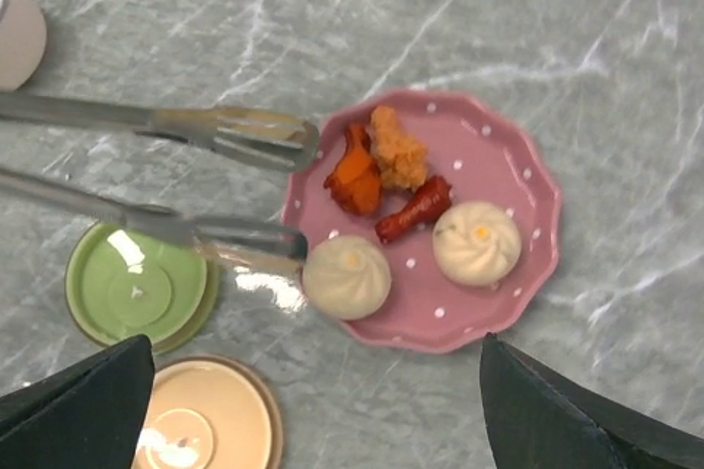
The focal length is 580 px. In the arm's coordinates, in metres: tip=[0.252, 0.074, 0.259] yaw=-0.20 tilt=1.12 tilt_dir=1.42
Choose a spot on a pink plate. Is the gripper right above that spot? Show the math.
Pink plate: pixel (489, 159)
Going straight down, the gripper lands at: (365, 393)
Gap right in the picture ≈ 0.093 m
Gap up in the picture ≈ 0.169 m
Picture right, in the arm's axes = (cos(yaw), sin(yaw)) = (cos(-0.20), sin(-0.20)) = (0.980, -0.199)
Picture up, in the arm's axes = (-sin(yaw), cos(yaw)) = (0.199, 0.980)
Move = gap right * picture right + gap up * picture up = 0.093 * (0.980, -0.199) + 0.169 * (0.199, 0.980) = (0.125, 0.147) m
Goal = tip + move = (0.252, 0.074) + (0.125, 0.147) = (0.377, 0.221) m
Length of the move = sqrt(0.125^2 + 0.147^2) = 0.193 m
Lined up (within 0.02 m)? 0.193 >= 0.02, so no
